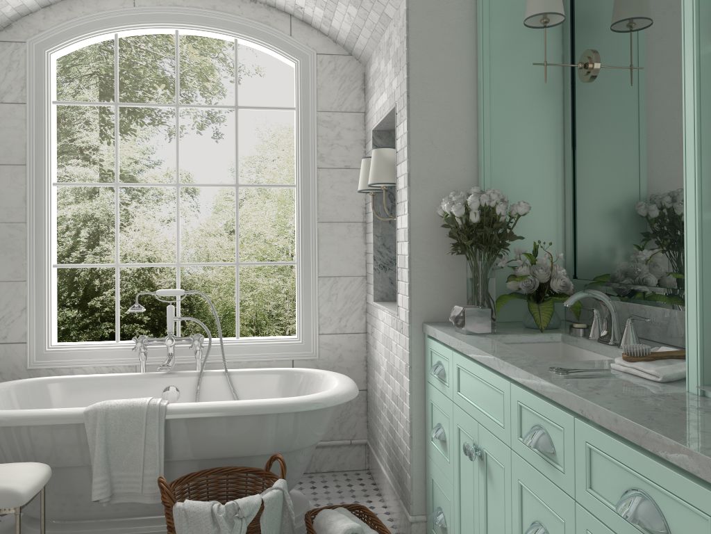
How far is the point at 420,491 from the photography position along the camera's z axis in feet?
9.80

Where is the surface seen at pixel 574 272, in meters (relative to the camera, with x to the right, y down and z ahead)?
(1.06, 0.15, 2.98)

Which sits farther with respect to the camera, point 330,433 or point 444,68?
point 330,433

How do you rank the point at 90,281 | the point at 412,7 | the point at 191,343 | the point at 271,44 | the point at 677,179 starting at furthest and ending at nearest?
1. the point at 90,281
2. the point at 271,44
3. the point at 191,343
4. the point at 412,7
5. the point at 677,179

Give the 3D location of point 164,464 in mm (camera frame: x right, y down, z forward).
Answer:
(-939, 1097, 3021)

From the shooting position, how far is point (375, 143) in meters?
3.92

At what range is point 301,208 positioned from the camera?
4119 mm

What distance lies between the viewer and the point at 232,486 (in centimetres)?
288

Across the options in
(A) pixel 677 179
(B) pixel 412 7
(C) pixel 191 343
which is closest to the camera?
(A) pixel 677 179

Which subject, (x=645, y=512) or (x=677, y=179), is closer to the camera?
(x=645, y=512)

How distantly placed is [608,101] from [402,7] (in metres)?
1.11

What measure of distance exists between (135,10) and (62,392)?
7.92ft

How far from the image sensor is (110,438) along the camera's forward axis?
2834mm

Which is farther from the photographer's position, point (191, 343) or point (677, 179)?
point (191, 343)

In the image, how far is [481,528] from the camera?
2221 millimetres

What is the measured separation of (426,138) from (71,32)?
8.12ft

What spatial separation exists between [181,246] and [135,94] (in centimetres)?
228

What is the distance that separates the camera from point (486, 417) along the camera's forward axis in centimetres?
217

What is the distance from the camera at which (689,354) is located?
154cm

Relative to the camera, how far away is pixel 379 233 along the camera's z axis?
12.8 ft

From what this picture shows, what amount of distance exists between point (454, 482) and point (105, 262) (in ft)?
24.4

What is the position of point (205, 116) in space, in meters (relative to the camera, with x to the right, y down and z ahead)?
(-2.19, -1.82, 9.02)

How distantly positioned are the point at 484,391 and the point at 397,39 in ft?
6.17
